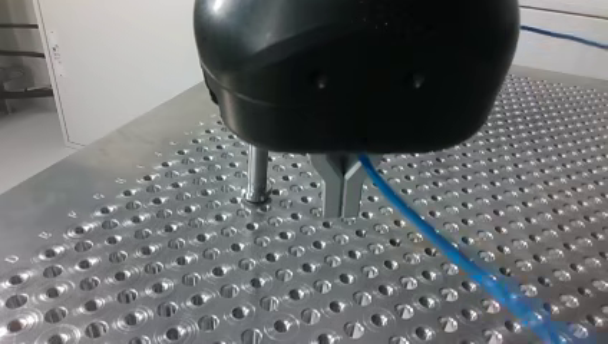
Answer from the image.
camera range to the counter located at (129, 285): 20.2 centimetres
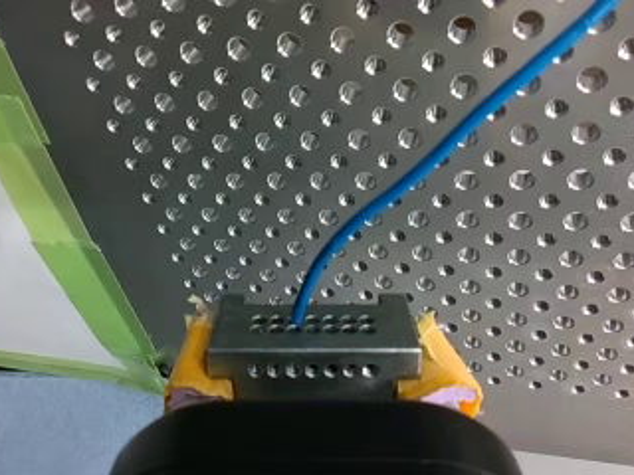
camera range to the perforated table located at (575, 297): 26.6 centimetres
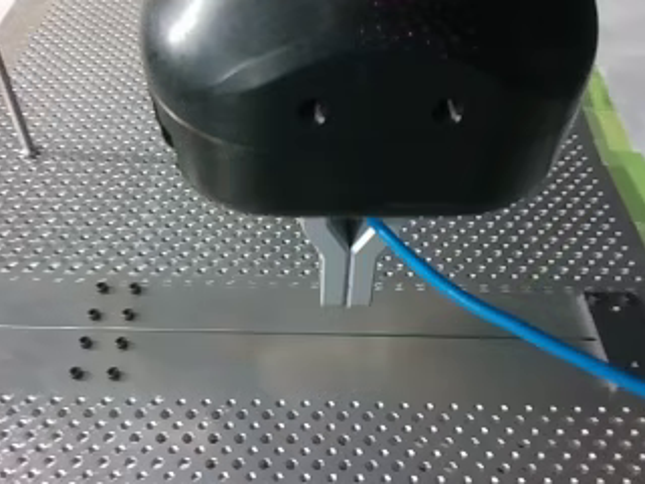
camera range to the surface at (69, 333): 52.4 centimetres
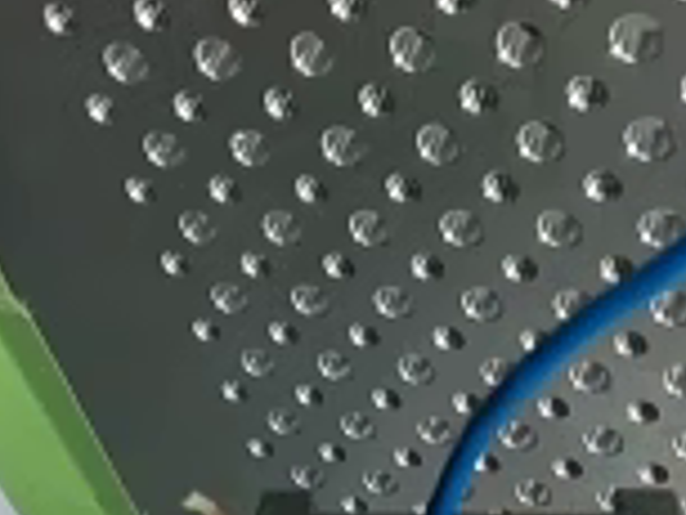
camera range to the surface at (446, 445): 31.8 centimetres
